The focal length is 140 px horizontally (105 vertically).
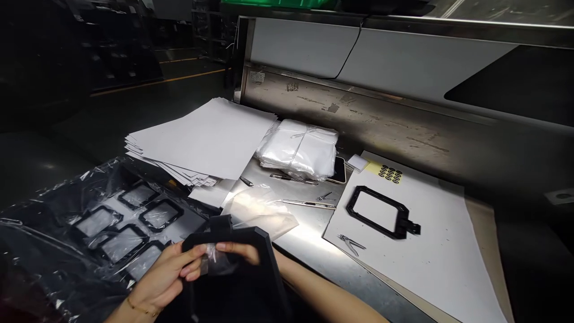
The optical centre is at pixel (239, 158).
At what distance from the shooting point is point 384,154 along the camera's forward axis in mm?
554

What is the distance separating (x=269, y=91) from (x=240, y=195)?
0.571 meters

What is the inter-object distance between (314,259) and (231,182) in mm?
300

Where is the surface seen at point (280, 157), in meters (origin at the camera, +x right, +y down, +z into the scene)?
(0.124, -0.004, 0.432)

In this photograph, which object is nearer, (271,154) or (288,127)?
(271,154)

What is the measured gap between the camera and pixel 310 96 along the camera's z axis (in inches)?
20.87

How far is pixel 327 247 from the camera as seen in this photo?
1.066 ft

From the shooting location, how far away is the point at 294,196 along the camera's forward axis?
0.411 metres

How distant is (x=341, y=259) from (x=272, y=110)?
69.1 centimetres

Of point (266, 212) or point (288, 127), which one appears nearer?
point (266, 212)

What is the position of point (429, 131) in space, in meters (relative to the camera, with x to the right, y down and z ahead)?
(0.577, -0.109, 0.430)

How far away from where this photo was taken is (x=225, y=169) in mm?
405

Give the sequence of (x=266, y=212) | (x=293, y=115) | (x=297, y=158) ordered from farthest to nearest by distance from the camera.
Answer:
(x=293, y=115), (x=297, y=158), (x=266, y=212)

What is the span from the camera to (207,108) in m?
0.660

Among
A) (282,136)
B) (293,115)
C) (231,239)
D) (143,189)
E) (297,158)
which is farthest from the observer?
(143,189)

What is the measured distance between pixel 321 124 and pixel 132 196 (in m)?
0.970

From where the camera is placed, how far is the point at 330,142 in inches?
18.89

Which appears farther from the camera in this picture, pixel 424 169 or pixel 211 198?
pixel 424 169

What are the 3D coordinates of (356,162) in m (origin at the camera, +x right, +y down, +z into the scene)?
(0.428, 0.022, 0.522)

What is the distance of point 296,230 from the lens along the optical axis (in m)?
0.345

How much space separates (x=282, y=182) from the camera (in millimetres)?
444

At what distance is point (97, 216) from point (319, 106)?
43.55 inches

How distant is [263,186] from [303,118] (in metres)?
0.451
